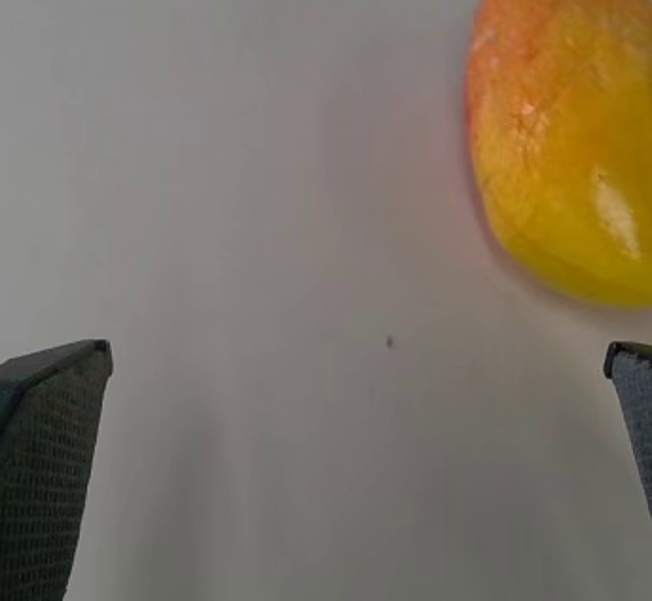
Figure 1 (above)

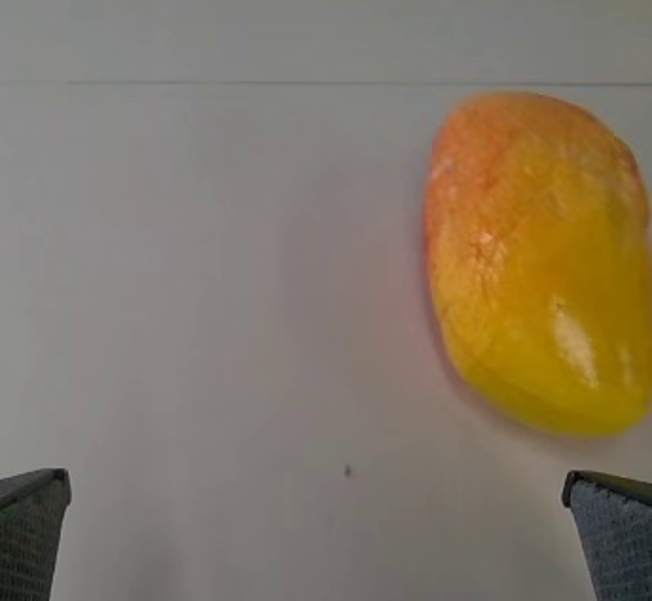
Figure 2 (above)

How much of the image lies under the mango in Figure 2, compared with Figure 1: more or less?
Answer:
Less
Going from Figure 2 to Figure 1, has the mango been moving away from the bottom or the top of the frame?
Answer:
The bottom
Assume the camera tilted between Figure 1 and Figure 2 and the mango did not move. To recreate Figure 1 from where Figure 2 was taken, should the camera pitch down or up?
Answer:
Down
